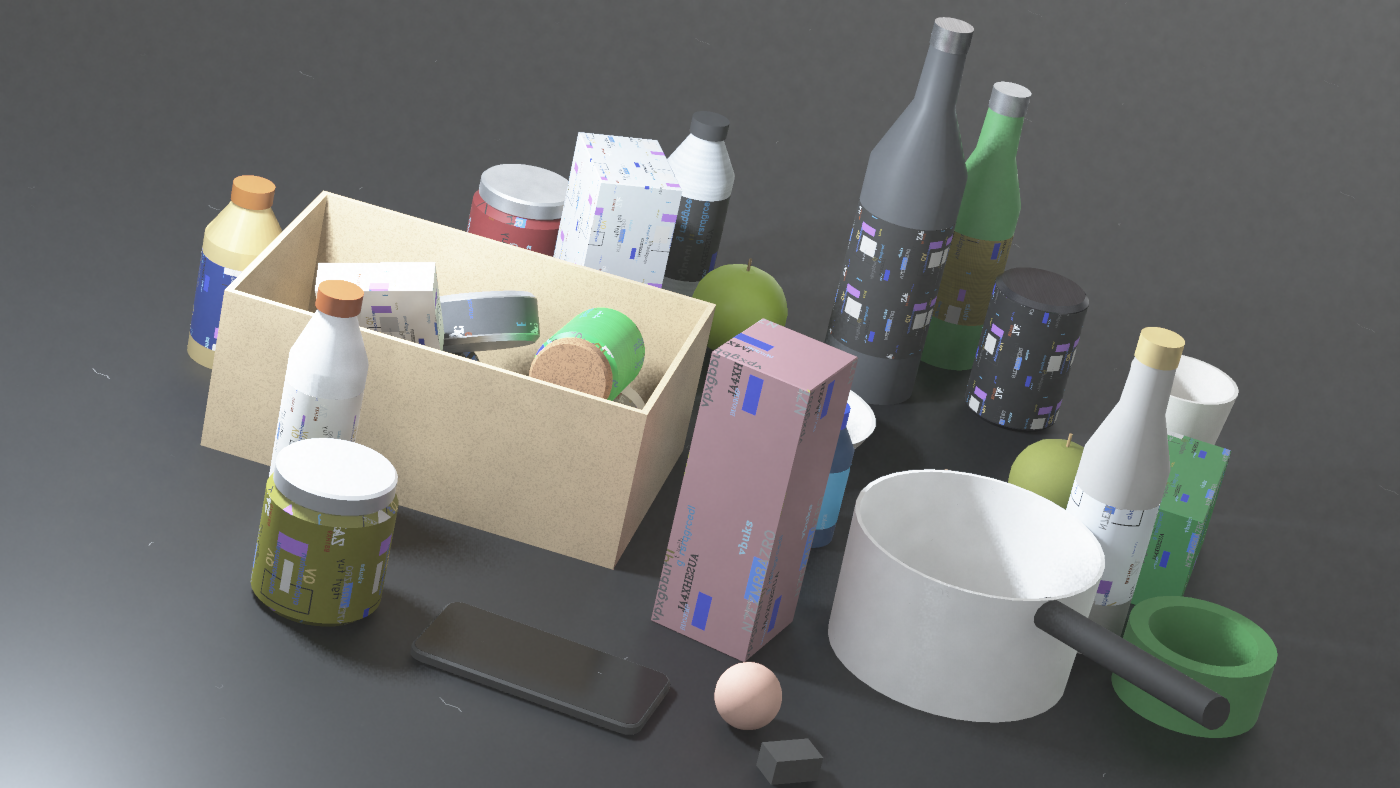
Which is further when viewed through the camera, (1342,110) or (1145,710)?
(1342,110)

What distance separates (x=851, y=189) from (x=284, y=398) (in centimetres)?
87.9

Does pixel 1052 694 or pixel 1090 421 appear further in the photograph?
pixel 1090 421

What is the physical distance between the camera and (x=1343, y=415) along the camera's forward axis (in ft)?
8.990

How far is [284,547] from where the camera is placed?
2.100 m

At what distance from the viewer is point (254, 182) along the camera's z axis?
7.799ft

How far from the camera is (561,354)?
7.459 feet

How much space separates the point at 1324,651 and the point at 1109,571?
8.05 inches

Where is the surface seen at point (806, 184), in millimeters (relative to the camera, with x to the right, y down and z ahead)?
(94, -185, 2949)

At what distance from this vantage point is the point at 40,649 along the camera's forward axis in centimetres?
203.5

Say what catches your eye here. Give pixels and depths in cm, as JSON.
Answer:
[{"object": "bottle", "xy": [699, 202], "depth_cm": 264.4}, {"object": "box", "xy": [753, 488], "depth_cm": 214.5}]

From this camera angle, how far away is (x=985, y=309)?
264.8cm

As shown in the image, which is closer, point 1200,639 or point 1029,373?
point 1200,639

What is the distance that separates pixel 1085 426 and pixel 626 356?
469 mm

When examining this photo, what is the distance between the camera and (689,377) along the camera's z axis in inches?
93.11

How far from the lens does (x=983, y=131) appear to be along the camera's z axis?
260.0cm

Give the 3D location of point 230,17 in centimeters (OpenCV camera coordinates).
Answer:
(-42.5, -34.1, 302.5)

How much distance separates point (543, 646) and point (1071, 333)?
0.602 meters
